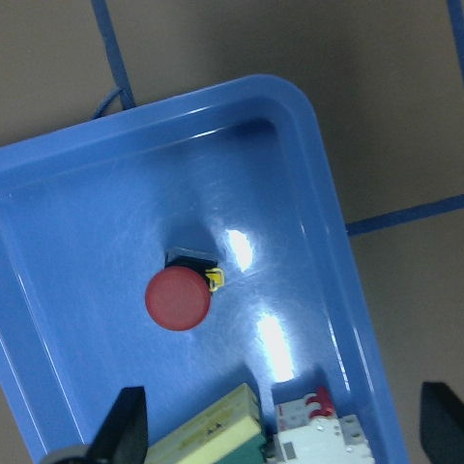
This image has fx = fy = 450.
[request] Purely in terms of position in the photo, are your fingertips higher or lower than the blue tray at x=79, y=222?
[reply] lower
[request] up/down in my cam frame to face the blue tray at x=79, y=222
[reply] up
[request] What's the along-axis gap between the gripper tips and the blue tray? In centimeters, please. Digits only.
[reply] 17
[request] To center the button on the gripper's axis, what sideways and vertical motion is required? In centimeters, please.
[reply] 5 to the left / 1 up
